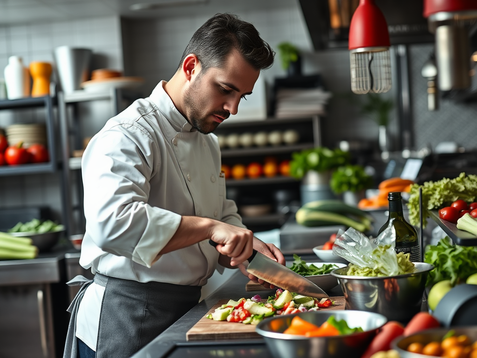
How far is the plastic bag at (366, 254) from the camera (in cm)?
134.0
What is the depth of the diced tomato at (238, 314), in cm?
134.1
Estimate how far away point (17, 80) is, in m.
4.92
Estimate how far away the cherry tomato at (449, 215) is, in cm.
144.6
